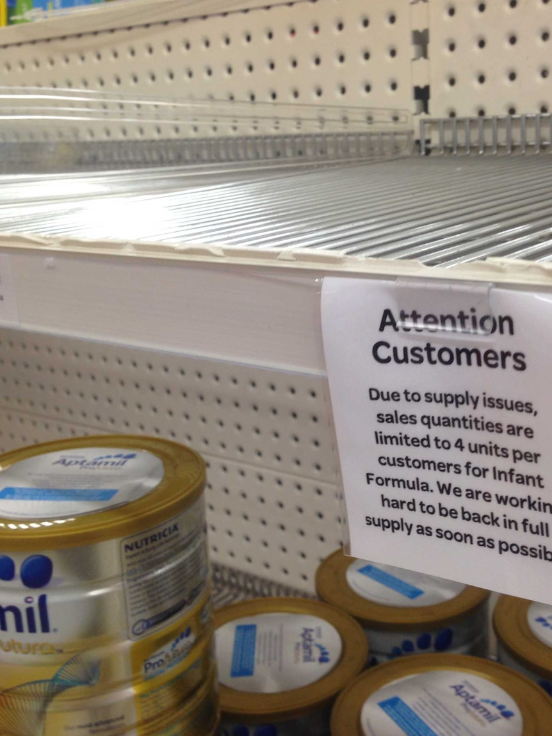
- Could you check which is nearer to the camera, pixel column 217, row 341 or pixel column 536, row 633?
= pixel column 217, row 341
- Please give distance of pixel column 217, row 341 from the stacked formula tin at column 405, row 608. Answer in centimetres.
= 37.4
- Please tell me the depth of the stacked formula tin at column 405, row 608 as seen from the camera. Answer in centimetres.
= 85.1
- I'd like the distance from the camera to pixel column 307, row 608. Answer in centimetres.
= 89.0
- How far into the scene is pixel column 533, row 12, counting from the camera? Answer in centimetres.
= 87.9
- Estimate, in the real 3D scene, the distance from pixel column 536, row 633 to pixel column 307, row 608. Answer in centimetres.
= 17.0
